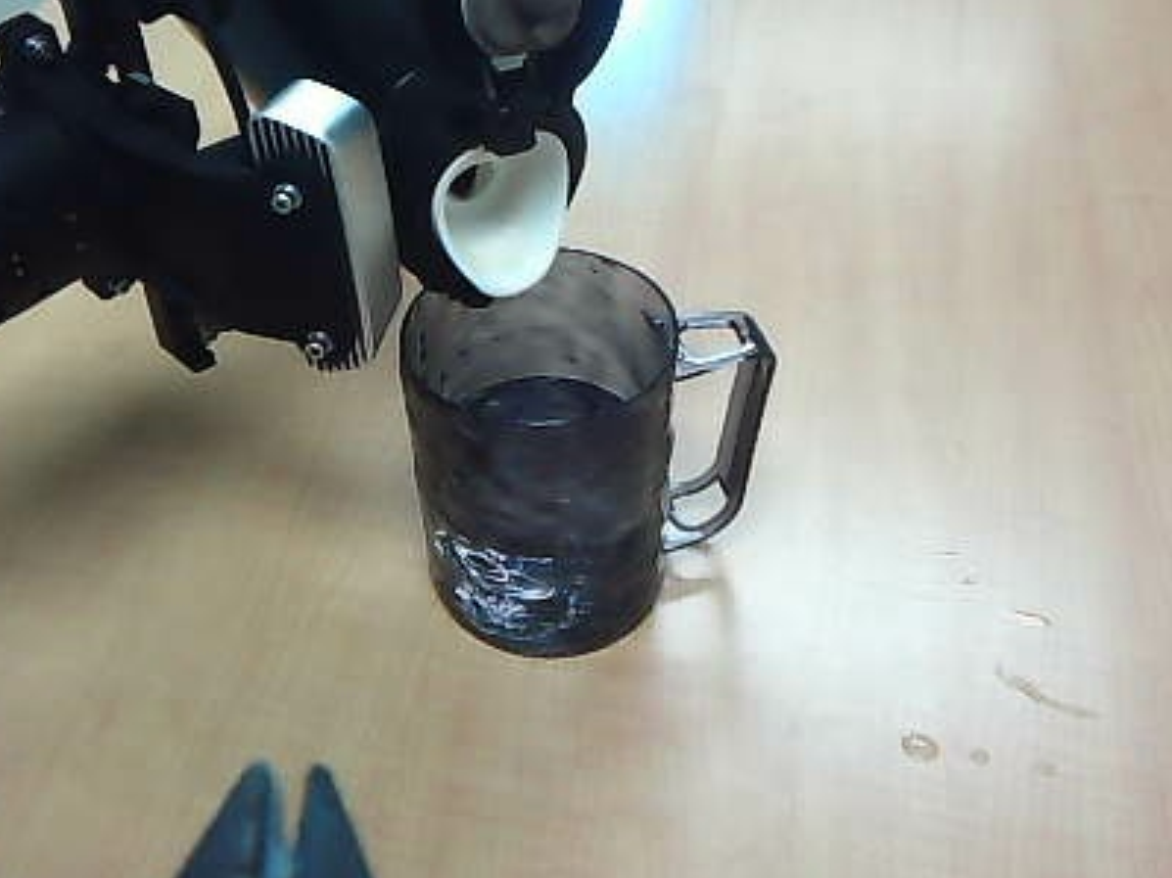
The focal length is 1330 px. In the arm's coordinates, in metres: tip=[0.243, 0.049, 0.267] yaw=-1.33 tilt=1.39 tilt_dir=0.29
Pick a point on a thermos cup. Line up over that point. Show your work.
Thermos cup: at (321, 16)
Going straight down, the gripper lands: below the image
Offset right in the image: about -0.022 m
Offset up in the image: about 0.260 m
Image right, in the arm's axes = (cos(yaw), sin(yaw)) = (cos(-1.33), sin(-1.33)) = (0.238, -0.971)
Image up, in the arm's axes = (-sin(yaw), cos(yaw)) = (0.971, 0.238)
Move = offset right * image right + offset up * image up = -0.022 * (0.238, -0.971) + 0.260 * (0.971, 0.238) = (0.247, 0.083) m
Goal = tip + move = (0.243, 0.049) + (0.247, 0.083) = (0.490, 0.132) m
Length of the move = sqrt(0.247^2 + 0.083^2) = 0.261 m
Already lined up (within 0.02 m)? 0.261 >= 0.02, so no
